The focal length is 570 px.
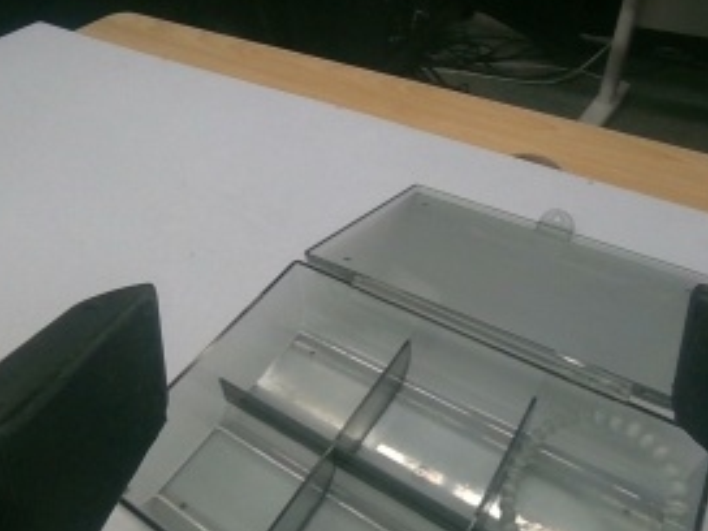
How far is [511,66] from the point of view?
6.582 feet

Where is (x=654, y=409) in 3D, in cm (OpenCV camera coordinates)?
(10.9, 5.2, 20.3)

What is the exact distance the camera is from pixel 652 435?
201 mm

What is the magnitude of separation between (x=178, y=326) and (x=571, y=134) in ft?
1.073

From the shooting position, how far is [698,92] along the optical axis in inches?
72.04

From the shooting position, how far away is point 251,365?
0.260 m

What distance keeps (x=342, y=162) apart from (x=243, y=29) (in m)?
1.263

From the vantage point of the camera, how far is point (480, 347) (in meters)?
0.230

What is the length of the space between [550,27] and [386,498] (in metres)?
1.860

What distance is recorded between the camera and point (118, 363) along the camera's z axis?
71 mm

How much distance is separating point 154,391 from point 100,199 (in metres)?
0.343

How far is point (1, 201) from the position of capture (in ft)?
1.278

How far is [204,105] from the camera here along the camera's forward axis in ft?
1.536

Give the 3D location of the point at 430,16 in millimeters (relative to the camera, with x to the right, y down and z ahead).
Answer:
(273, -883, 2011)

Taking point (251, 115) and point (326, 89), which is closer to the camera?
point (251, 115)

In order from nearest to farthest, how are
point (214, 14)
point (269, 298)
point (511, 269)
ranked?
point (269, 298), point (511, 269), point (214, 14)

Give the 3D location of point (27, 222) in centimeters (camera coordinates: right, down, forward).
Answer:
(-21.5, -2.8, 37.2)

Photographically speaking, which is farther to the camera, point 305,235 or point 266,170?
point 266,170

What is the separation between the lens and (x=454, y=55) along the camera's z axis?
2.076 meters

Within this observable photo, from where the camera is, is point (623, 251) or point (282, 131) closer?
point (623, 251)

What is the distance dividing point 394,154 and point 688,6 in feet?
4.791

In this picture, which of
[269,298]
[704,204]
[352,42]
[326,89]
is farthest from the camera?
[352,42]

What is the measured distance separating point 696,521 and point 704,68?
2189mm
